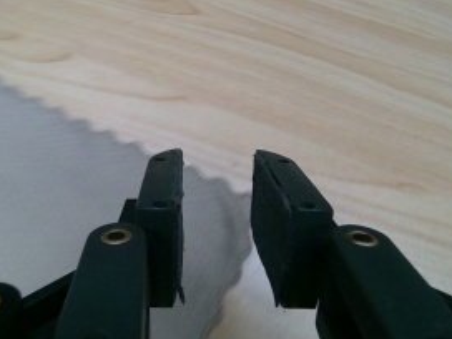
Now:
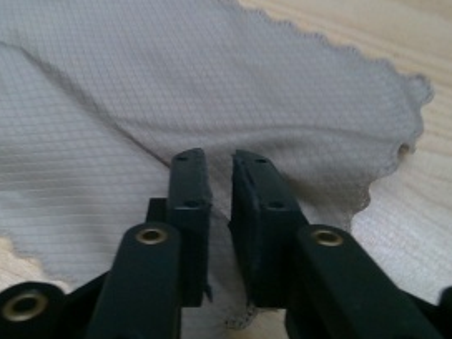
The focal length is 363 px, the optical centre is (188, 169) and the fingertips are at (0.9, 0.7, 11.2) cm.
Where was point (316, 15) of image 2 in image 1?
[165, 129]
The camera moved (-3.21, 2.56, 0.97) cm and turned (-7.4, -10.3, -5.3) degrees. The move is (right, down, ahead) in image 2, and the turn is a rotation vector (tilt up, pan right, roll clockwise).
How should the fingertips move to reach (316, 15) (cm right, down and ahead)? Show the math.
In image 1: (165, 129)
Lens distortion: small
With the camera's turn undone = (165, 129) rotated by (7.4, 10.3, 5.3) degrees = (237, 81)
Shift in x = 237 - 316 = -79 px
Pixels from centre = 237 - 188 = 49 px
Depth = (focal length × move right - pixels from centre × move ahead) / shift = (363 × (-3.21) - 49 × 0.97) / (-79) = (-1165.23 - 47.53) / (-79) = -1212.76 / (-79) = 15.4 cm
Right of the camera = (x - centre x) × depth / focal length = (316 - 188) × 15.4 / 363 = 5.4 cm
Down from the camera = (y - centre y) × depth / focal length = (15 - 169) × 15.4 / 363 = -6.5 cm
Offset = (right, down, depth) - fingertips = (5.4, -6.5, 15.4) - (0.9, 0.7, 11.2) = (4.5, -7.2, 4.2) cm
Would the fingertips close on that exact spot? no
